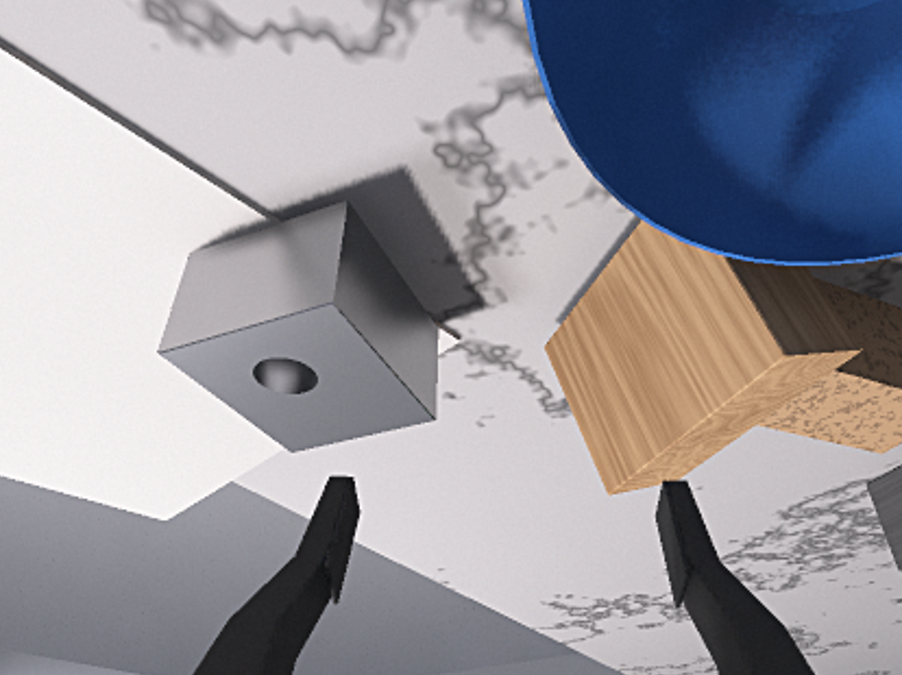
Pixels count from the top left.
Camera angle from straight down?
51°
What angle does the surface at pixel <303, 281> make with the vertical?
0°
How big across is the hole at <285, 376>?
2.2 centimetres
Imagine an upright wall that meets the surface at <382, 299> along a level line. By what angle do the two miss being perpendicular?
90°
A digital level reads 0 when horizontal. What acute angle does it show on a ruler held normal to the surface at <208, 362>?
90°
